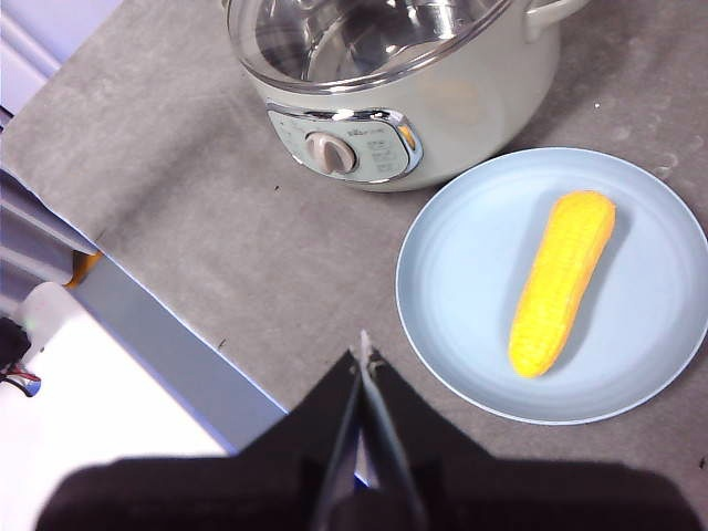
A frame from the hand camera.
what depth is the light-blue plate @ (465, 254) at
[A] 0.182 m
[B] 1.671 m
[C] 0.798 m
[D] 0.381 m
D
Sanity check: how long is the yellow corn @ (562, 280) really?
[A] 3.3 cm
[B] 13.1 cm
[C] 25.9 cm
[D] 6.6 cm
B
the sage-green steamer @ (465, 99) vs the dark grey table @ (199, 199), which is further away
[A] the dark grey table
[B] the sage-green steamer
A
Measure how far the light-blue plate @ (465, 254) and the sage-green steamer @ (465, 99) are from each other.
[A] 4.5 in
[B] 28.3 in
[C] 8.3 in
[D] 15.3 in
A
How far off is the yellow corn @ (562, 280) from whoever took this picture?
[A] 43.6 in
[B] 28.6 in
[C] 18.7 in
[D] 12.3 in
D
